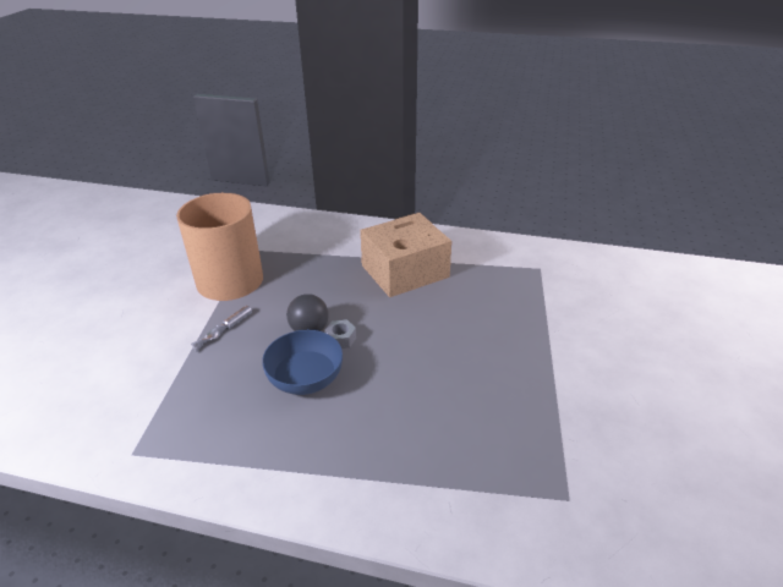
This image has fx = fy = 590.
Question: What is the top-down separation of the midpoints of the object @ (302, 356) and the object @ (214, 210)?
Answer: 22 cm.

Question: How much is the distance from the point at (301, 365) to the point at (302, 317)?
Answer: 6 cm.

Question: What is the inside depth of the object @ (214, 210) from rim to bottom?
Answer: 10 cm.

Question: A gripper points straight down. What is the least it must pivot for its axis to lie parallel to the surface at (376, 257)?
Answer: 1 deg.

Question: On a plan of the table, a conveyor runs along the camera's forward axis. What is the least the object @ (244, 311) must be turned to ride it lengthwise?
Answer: 36 deg.

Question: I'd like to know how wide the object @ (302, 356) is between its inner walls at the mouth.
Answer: 8 cm.

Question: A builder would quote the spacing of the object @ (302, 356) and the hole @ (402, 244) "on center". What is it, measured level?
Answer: 21 cm.

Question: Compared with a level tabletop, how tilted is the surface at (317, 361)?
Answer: 0 deg.

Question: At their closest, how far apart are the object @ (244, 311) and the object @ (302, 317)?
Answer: 6 cm.

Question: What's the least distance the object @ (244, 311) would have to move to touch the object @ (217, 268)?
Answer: 3 cm.

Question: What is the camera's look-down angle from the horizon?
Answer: 38 deg.

